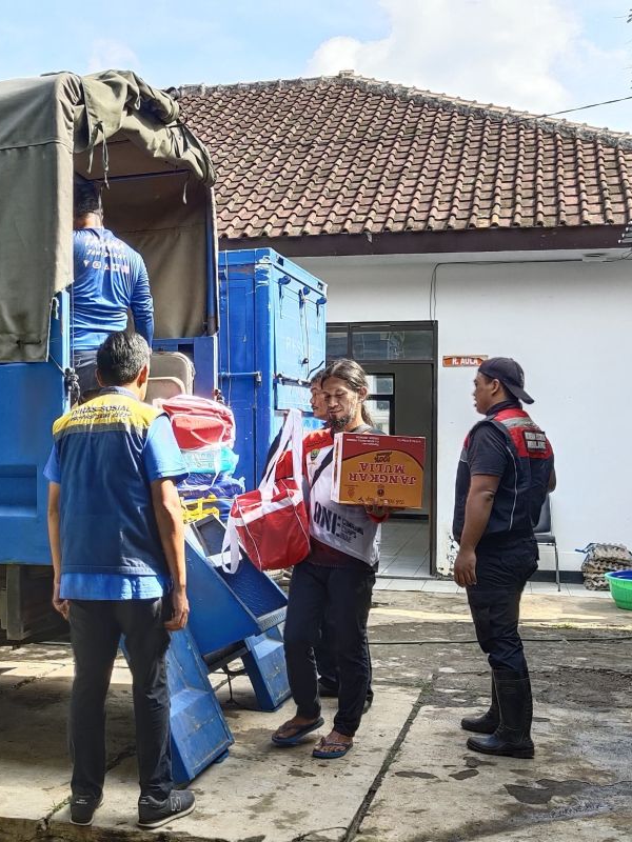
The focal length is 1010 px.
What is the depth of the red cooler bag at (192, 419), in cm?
490.2
